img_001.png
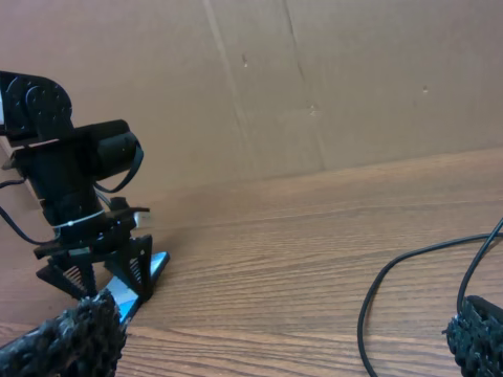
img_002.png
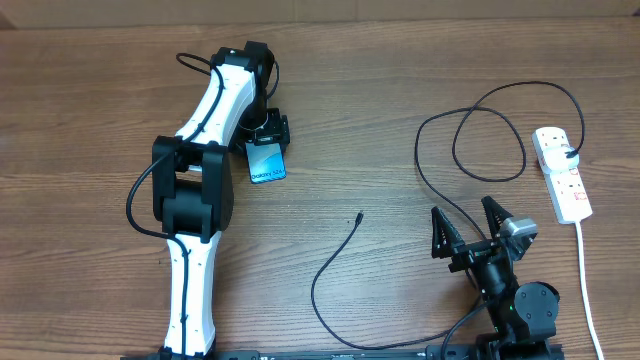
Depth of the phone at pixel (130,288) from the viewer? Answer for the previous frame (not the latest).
Its depth is about 417 mm.

